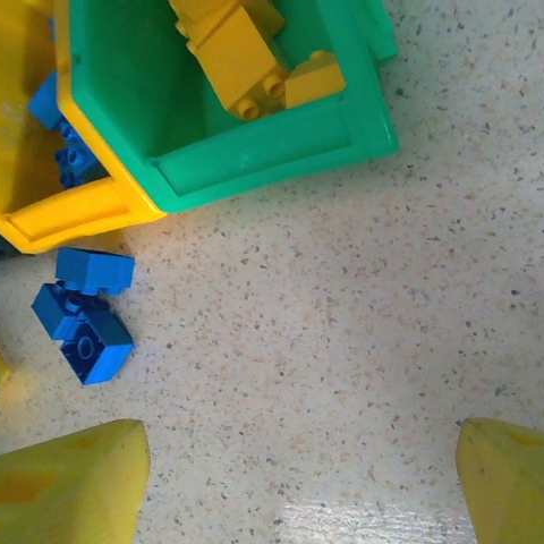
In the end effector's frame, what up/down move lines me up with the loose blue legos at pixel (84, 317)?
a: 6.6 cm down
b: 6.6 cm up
a
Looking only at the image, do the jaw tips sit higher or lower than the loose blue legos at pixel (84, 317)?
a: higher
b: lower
b
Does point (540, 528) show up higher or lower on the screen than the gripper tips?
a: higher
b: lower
b
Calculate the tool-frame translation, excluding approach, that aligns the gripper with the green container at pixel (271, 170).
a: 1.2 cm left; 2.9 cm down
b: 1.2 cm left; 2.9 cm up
b
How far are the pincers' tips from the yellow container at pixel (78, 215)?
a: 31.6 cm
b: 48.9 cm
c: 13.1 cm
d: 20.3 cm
d
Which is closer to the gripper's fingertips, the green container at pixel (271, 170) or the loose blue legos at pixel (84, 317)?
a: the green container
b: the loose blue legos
a
